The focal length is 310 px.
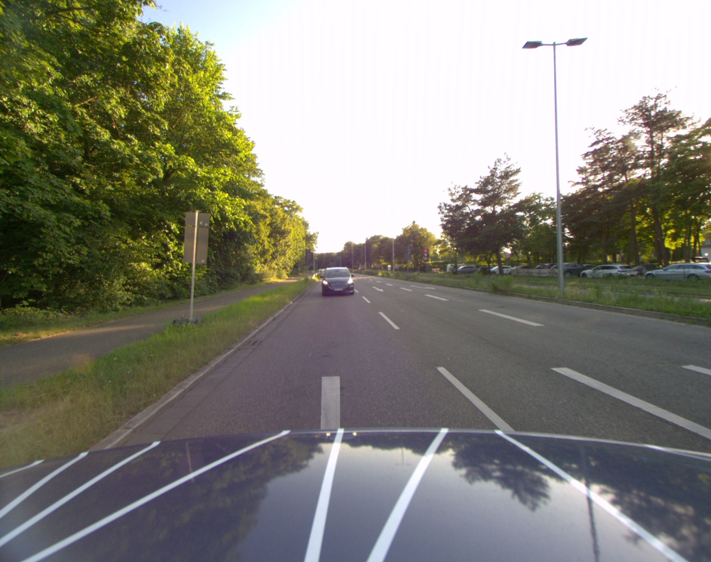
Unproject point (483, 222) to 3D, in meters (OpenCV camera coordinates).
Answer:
(16.01, -7.37, 39.28)

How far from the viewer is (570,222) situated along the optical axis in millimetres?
46867

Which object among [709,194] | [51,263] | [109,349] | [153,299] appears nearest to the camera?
[109,349]

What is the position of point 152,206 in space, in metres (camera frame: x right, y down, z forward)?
(-8.30, -3.03, 12.01)

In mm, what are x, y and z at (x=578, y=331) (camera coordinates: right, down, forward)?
(5180, 1178, 7455)

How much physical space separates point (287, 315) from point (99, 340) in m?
5.70

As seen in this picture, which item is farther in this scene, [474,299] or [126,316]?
[474,299]

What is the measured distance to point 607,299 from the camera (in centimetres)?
1067

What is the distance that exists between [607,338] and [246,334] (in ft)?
26.5

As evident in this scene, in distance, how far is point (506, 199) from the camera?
143ft

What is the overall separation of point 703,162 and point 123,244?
48818 mm

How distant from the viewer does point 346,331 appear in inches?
329

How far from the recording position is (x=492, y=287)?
15.7 m

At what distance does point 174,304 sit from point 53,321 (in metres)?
5.15

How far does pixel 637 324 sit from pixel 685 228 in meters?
41.1

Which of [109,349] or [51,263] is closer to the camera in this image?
[109,349]

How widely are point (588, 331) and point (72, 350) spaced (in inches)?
445

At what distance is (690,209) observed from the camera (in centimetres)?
3047

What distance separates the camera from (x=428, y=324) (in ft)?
29.2

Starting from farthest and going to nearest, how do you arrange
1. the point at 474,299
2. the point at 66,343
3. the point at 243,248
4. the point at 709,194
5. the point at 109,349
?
1. the point at 709,194
2. the point at 243,248
3. the point at 474,299
4. the point at 66,343
5. the point at 109,349

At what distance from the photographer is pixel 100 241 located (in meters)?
9.79

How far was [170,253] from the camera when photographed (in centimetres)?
1320

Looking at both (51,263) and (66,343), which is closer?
(66,343)
